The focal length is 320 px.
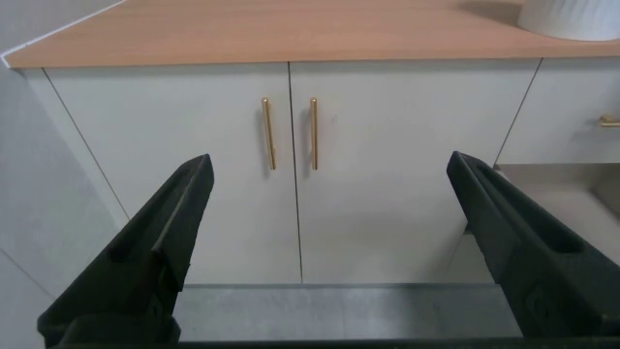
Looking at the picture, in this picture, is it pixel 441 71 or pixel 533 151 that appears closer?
pixel 441 71

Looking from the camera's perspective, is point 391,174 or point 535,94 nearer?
point 535,94

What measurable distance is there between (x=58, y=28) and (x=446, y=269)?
1048mm

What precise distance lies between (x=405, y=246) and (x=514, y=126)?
38.5 cm

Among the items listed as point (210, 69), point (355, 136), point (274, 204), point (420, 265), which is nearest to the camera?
point (210, 69)

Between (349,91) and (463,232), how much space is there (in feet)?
1.592

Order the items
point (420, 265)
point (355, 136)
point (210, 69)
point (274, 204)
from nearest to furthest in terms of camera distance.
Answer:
point (210, 69)
point (355, 136)
point (274, 204)
point (420, 265)

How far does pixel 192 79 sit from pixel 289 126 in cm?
17.7

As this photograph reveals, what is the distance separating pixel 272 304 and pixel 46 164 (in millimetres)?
721

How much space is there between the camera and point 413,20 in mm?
604

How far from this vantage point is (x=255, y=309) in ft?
3.331

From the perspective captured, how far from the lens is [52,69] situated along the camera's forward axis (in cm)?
50.7

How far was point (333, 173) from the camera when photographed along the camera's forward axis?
653 millimetres

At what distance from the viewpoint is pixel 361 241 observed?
808mm

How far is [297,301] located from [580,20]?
3.112ft

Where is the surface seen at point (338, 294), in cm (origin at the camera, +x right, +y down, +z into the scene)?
(9.9, 38.1, 104.3)

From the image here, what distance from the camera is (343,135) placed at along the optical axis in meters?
0.588

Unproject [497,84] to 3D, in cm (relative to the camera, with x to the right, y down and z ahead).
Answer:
(31.1, -15.2, 52.3)

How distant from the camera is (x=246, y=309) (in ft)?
3.333

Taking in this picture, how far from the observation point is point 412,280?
0.929 m

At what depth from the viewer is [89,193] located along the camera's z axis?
0.668 metres

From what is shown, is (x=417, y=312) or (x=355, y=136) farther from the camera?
(x=417, y=312)

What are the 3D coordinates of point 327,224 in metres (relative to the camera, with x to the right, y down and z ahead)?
(0.047, 0.111, 0.762)
